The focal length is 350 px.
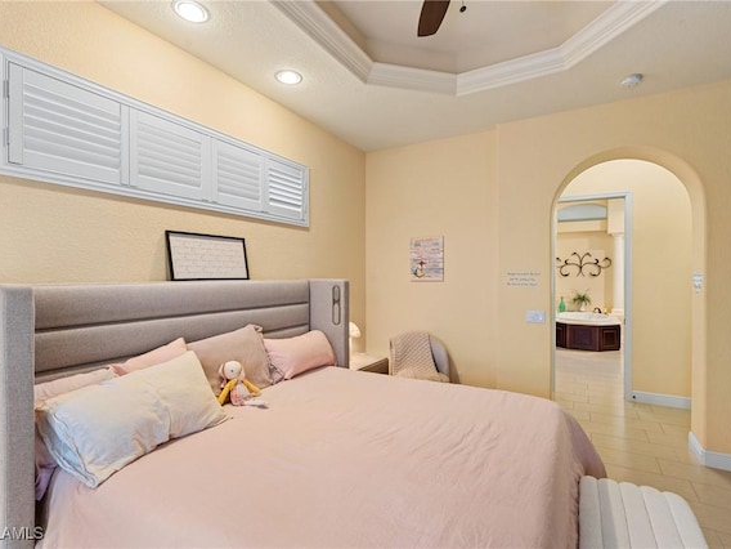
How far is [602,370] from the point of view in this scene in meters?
5.10

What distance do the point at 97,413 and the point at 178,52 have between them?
6.90 ft

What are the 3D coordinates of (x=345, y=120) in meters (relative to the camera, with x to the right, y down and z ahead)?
(-0.18, -1.43, 3.26)

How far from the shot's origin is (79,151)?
5.77ft

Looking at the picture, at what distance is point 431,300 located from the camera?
12.5 feet

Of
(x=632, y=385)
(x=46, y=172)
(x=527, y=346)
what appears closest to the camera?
(x=46, y=172)

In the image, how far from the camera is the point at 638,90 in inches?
104

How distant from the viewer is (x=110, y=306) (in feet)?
5.71

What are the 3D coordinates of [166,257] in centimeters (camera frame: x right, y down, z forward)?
(-122, -11, 216)

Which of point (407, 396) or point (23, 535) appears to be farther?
point (407, 396)

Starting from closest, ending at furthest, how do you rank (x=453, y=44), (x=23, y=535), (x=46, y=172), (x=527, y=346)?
(x=23, y=535) < (x=46, y=172) < (x=453, y=44) < (x=527, y=346)

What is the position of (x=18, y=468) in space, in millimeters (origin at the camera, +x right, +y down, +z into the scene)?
(-1209, 675, 1229)

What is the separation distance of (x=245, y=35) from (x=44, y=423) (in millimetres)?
2168

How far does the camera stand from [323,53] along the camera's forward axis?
2.25 m

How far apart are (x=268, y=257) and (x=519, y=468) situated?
2248 millimetres

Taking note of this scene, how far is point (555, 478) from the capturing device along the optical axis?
1.27 meters

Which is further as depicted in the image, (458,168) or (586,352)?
(586,352)

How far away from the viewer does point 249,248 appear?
2706 mm

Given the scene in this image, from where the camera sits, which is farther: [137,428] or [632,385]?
[632,385]

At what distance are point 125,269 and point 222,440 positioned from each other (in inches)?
43.8

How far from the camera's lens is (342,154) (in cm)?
375

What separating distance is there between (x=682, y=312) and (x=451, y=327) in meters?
2.49

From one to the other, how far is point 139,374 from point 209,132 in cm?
162
